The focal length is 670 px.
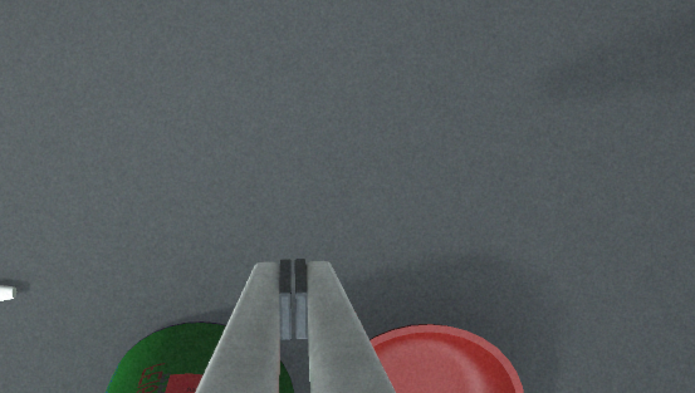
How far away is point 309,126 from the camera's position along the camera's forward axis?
238mm

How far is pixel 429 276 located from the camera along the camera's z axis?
0.26 m

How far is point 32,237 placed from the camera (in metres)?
0.24

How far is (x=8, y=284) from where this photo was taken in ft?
0.81

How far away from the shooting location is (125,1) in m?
0.22

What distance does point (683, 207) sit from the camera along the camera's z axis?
0.857ft

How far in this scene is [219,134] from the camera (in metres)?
0.24

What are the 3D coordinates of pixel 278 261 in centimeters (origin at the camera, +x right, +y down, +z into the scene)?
(-2.7, 2.5, 25.4)

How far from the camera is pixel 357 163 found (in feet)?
0.80

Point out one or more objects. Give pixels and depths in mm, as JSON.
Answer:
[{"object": "bowl", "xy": [454, 392], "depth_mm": 275}]
